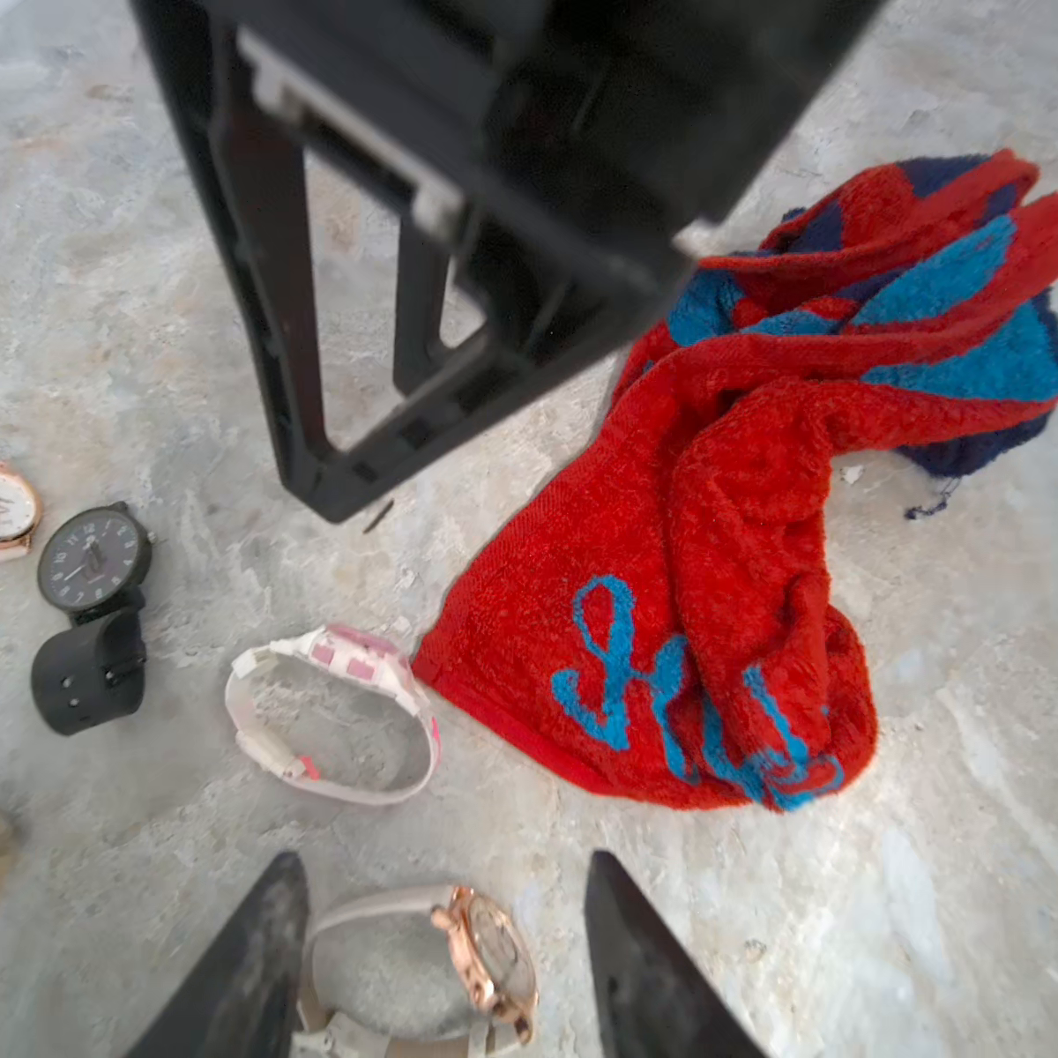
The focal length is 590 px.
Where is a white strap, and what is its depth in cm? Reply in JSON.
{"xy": [361, 659], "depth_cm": 19.1}
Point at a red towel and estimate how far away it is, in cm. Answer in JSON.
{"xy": [644, 637], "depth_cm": 19.3}
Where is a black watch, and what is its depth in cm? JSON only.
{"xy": [97, 556], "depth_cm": 21.9}
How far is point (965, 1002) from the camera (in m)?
0.16
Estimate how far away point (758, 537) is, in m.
0.20
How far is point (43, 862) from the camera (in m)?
0.20
